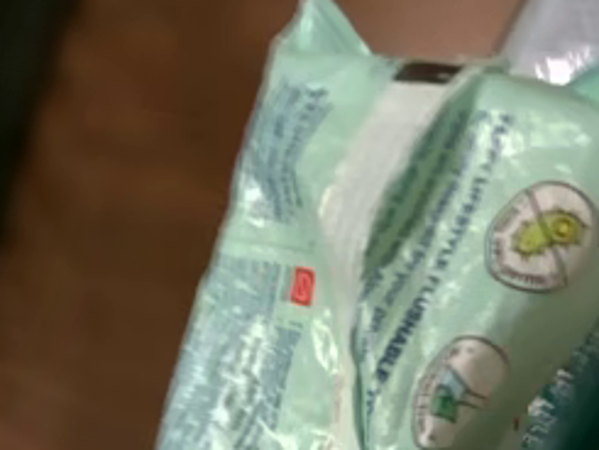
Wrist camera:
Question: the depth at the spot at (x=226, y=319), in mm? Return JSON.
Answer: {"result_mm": 129}

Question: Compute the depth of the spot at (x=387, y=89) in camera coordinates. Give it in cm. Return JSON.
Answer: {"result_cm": 10.8}

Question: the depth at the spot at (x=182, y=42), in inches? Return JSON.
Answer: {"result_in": 12.7}

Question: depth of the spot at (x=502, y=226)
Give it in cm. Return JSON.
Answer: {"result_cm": 8.7}

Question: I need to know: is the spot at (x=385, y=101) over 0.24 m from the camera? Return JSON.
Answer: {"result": false}

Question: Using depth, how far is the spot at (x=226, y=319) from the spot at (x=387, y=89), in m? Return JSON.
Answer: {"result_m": 0.046}

